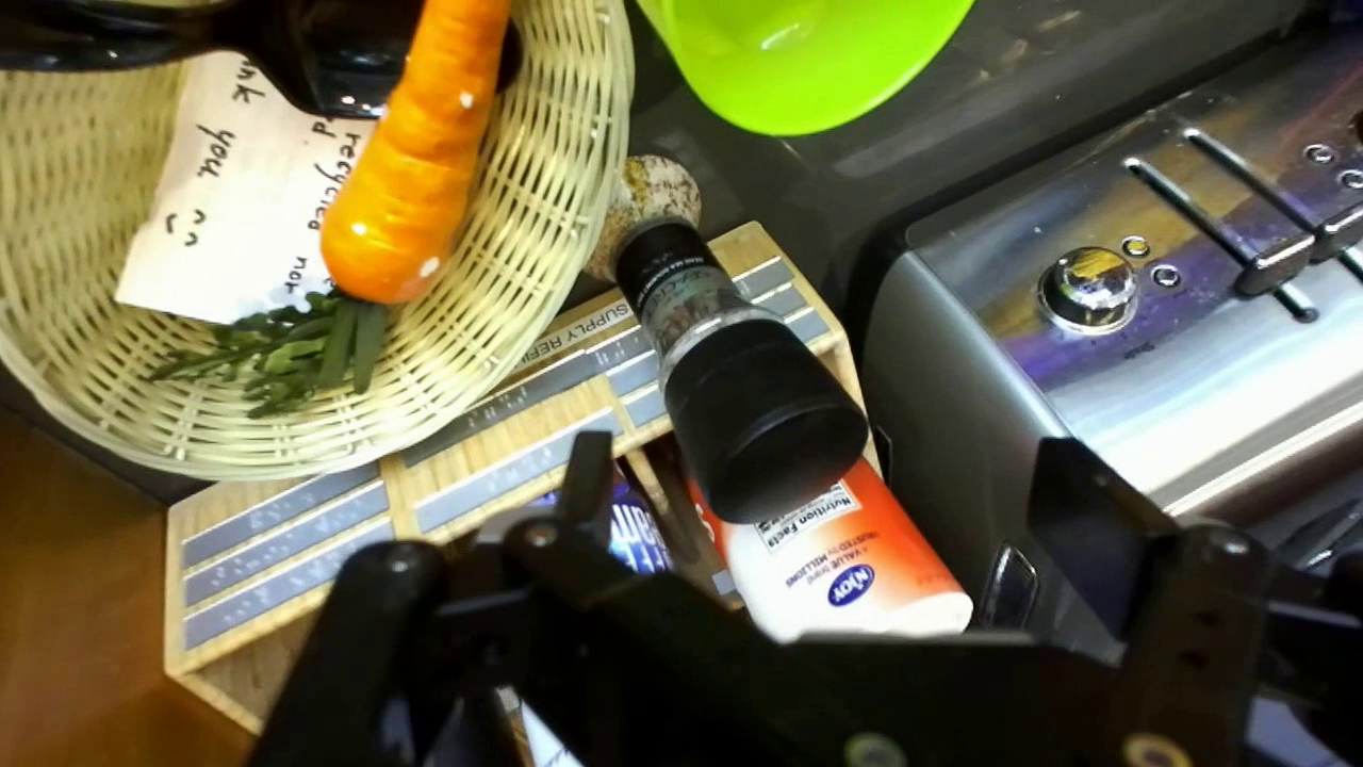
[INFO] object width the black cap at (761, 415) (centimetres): 5.5
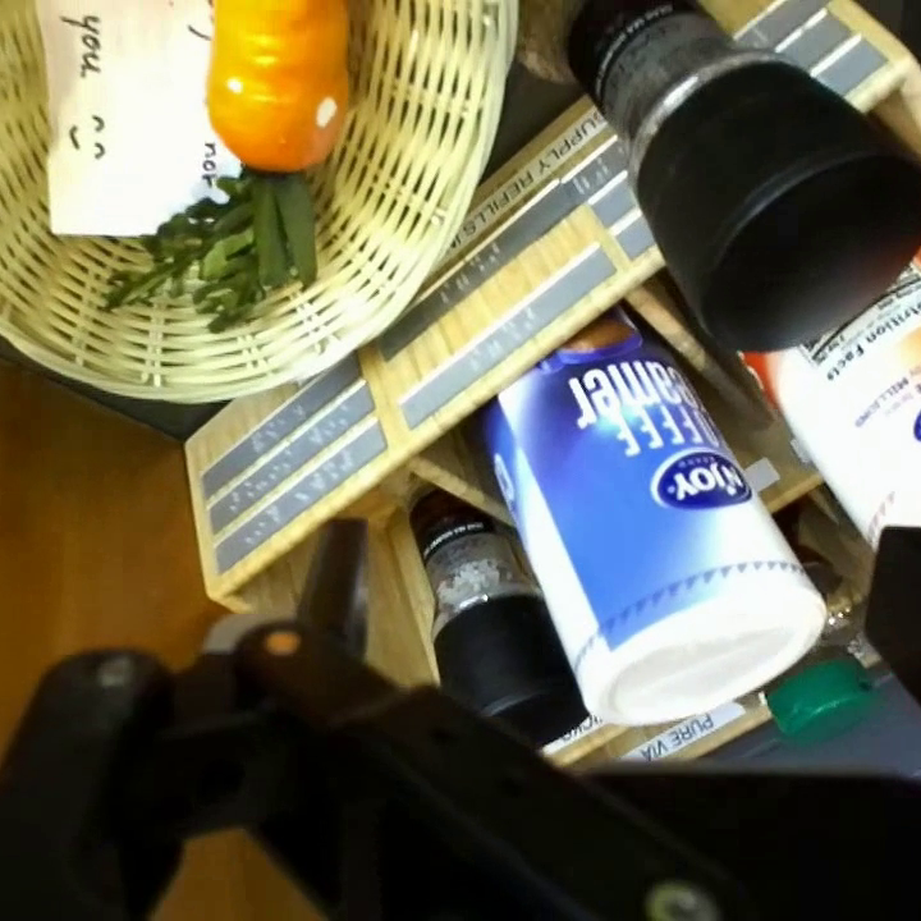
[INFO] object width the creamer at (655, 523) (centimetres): 7.3
